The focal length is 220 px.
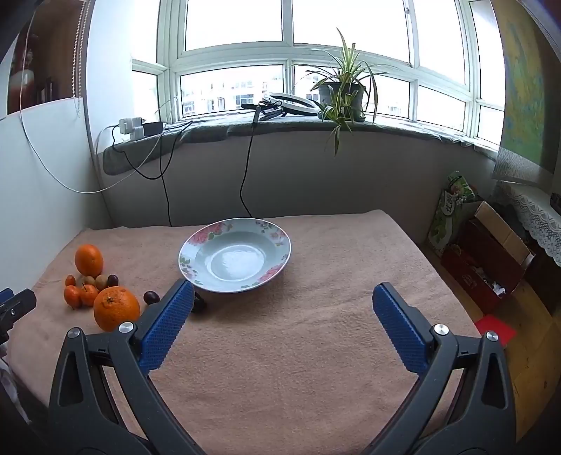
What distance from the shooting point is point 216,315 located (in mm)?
255

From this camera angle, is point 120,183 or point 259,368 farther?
point 120,183

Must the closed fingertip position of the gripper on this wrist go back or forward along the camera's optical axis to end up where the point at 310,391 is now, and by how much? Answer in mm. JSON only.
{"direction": "forward", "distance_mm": 38}

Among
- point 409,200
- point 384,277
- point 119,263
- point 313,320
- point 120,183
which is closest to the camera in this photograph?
point 313,320

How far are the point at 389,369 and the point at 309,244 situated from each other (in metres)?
0.253

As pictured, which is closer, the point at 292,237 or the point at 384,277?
the point at 384,277

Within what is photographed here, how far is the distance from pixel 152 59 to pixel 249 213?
1.097 meters

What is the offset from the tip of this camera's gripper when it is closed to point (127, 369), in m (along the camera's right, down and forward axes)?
(-0.048, 0.009, -0.088)

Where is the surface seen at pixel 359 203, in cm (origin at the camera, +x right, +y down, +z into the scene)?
(23.8, -5.5, 63.4)

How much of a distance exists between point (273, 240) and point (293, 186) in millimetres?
256

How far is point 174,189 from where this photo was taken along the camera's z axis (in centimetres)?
54.0

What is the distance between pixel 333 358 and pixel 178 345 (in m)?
0.183

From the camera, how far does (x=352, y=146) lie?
21.39 inches

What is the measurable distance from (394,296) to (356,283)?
0.230 metres

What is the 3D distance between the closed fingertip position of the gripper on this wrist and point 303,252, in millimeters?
241

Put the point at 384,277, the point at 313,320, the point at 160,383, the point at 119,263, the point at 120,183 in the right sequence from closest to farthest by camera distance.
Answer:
1. the point at 160,383
2. the point at 313,320
3. the point at 384,277
4. the point at 119,263
5. the point at 120,183

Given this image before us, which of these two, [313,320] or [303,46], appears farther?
[303,46]

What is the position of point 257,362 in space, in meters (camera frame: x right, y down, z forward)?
(-0.027, 0.156, 0.199)

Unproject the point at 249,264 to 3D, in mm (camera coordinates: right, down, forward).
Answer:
(-52, 69, 340)

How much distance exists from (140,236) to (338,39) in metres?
1.433

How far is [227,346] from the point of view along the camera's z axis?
21.5cm

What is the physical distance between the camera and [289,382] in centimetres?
17.7

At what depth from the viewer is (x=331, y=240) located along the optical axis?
1.290 feet

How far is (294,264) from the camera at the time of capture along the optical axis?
1.125 ft

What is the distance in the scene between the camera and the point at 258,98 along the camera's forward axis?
1.154m

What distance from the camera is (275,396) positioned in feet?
0.538

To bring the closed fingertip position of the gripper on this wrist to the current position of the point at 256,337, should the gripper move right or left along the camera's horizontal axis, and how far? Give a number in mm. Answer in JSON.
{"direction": "left", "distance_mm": 31}
